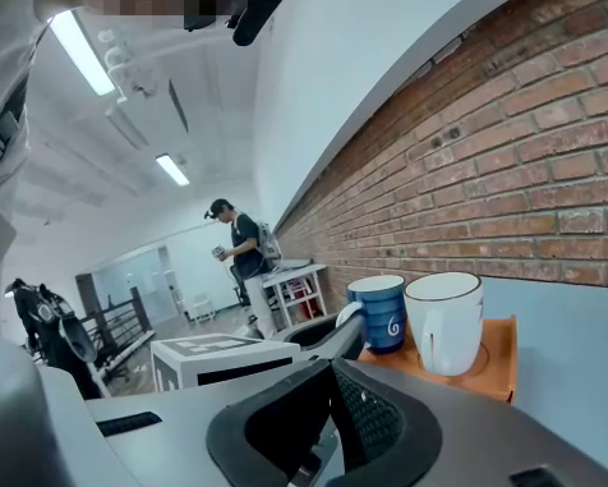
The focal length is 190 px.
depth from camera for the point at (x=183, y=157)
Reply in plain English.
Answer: The camera is separated from the point at (x=183, y=157) by 3.08 metres.
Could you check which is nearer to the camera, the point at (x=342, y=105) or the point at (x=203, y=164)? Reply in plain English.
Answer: Out of the point at (x=342, y=105) and the point at (x=203, y=164), closest to the camera is the point at (x=342, y=105).
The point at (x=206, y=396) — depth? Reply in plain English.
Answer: The camera is separated from the point at (x=206, y=396) by 0.06 metres.
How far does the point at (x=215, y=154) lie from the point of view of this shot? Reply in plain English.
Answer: Looking through the camera, the point at (x=215, y=154) is about 3.35 metres away.
